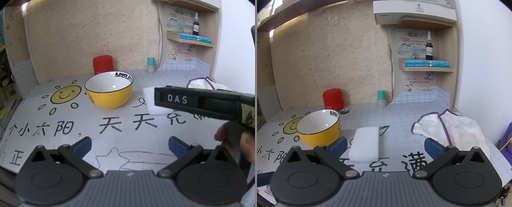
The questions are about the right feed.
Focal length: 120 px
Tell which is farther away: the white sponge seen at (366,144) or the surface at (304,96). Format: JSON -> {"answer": "surface at (304,96)"}
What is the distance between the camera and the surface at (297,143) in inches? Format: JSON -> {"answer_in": 9.9}
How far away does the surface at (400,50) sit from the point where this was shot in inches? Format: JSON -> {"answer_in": 14.7}
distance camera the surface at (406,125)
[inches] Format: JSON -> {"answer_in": 12.5}
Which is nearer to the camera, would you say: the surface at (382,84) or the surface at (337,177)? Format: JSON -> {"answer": "surface at (337,177)"}
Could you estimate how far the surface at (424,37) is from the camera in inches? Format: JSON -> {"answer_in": 13.8}
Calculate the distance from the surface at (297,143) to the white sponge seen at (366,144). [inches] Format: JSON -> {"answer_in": 8.0}
